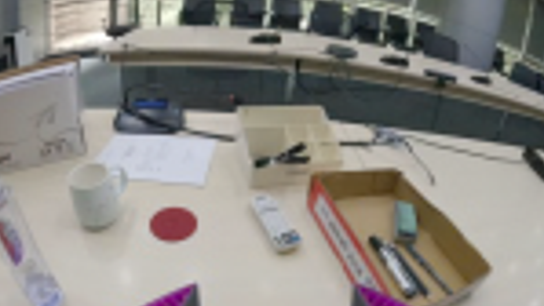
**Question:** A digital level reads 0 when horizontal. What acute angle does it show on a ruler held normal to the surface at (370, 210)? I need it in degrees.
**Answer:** 89°

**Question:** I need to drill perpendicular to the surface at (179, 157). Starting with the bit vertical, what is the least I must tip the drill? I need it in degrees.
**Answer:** 1°

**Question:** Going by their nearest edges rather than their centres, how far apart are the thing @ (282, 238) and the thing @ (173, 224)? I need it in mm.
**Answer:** 107 mm

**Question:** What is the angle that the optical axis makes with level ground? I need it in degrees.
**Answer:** 30°

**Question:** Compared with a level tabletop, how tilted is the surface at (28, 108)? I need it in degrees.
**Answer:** 90°

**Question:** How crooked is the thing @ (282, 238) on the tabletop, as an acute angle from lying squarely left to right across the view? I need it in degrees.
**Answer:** 67°

